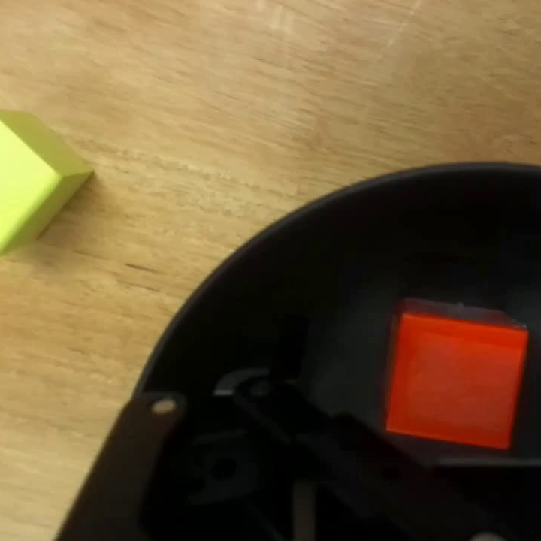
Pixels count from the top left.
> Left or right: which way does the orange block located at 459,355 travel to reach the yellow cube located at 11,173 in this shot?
left
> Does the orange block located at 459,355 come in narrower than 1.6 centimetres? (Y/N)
N
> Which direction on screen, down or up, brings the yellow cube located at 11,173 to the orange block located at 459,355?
down
